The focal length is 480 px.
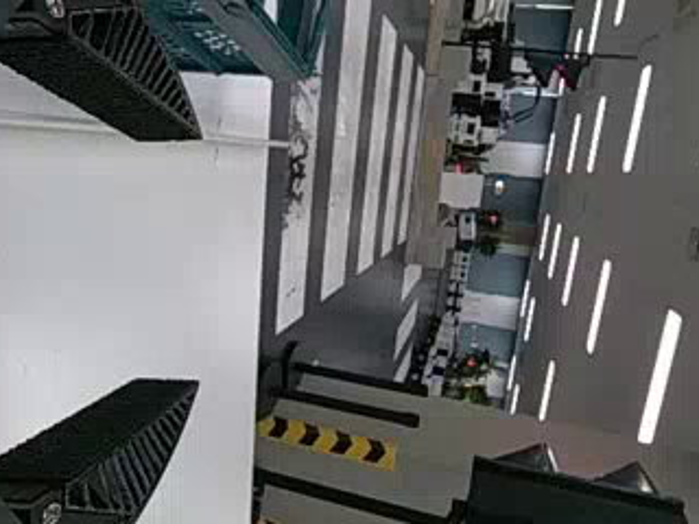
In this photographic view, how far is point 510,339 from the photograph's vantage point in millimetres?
13833

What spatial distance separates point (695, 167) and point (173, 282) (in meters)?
4.526

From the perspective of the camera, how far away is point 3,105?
334 mm

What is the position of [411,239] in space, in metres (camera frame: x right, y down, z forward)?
(0.907, -0.333, 6.859)

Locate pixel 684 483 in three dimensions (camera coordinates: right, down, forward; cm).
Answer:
(178.2, 118.2, 243.4)

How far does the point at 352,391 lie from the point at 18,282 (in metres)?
3.081

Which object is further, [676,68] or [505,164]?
[505,164]

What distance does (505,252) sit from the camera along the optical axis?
13662 mm

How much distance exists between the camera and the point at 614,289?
18.163 feet

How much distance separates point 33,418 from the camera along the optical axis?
0.400 m

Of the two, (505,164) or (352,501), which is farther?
(505,164)

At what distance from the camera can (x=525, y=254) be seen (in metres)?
13.474

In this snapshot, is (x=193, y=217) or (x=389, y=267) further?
(x=389, y=267)

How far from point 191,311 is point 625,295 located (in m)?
5.538

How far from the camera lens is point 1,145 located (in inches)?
13.32

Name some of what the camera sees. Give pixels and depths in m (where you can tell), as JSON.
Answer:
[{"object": "thin pale ridge", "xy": [243, 140]}, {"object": "white table", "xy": [121, 263], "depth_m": 0.470}, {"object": "crate", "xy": [280, 38], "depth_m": 0.380}]

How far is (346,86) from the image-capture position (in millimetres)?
3286

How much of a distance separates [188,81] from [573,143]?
10.706 meters
